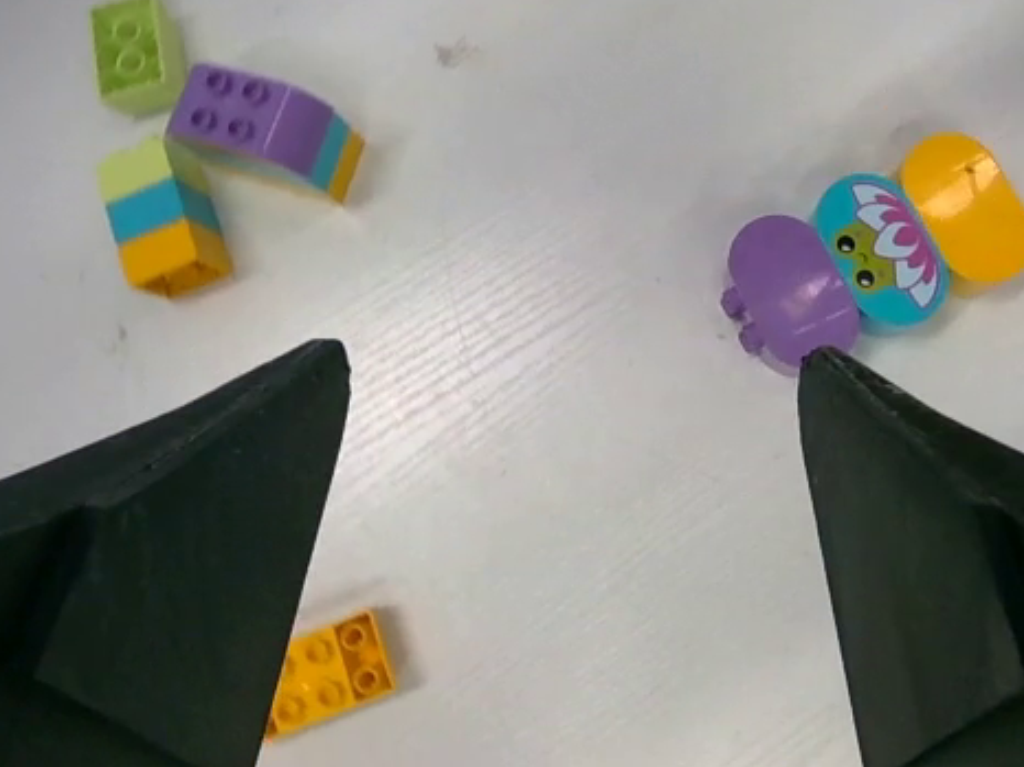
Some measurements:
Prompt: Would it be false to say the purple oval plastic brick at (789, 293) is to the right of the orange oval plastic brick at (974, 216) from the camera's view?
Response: yes

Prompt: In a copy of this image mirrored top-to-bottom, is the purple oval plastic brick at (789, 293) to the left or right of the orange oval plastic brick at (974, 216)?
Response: left

